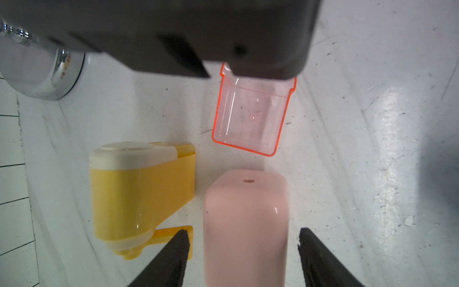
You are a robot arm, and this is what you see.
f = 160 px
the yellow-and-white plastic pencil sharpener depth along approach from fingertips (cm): 2.8
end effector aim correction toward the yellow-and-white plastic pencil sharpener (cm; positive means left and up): (+6.9, +0.8)
